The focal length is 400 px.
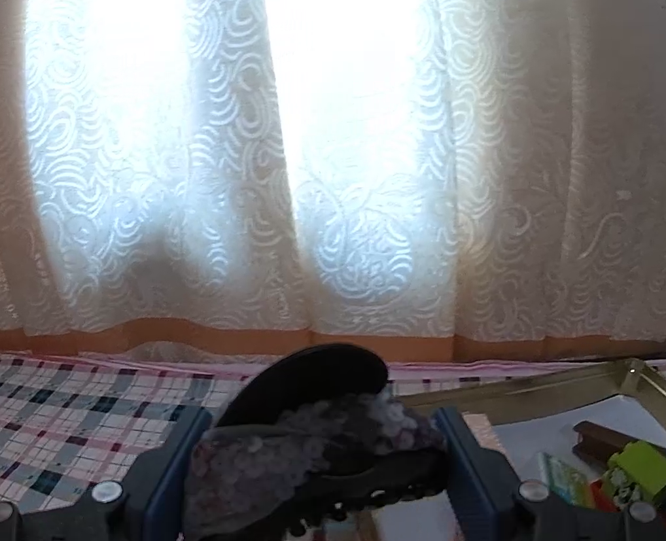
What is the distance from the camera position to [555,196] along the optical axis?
12.98 inches

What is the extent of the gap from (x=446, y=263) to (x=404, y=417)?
27.6cm

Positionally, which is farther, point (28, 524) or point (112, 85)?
point (112, 85)

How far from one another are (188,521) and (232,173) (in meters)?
0.29

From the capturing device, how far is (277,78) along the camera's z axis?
0.31 m

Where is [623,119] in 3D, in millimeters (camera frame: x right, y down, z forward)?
(280, -154, 293)

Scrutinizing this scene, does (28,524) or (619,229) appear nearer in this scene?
(28,524)

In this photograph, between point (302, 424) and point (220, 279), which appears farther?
point (220, 279)

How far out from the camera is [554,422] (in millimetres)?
283

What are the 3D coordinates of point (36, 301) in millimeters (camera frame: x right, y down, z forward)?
(-341, 27, 368)

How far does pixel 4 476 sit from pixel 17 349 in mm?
248

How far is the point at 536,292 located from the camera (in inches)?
14.42

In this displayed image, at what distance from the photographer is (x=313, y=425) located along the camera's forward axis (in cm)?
9.1

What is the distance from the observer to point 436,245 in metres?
0.35

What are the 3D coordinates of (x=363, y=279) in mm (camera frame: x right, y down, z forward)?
(28, 8, 364)

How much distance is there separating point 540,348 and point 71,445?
0.47 metres

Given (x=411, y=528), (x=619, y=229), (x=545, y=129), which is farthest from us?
(x=619, y=229)

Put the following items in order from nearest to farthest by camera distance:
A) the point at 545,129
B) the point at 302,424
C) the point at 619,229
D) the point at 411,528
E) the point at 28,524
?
the point at 28,524, the point at 302,424, the point at 411,528, the point at 545,129, the point at 619,229

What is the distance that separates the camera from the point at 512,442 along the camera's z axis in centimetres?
26.6

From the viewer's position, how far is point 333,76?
0.30m

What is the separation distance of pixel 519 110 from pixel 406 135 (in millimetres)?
111

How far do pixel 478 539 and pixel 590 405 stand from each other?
315mm

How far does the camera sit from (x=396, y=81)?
0.30 m
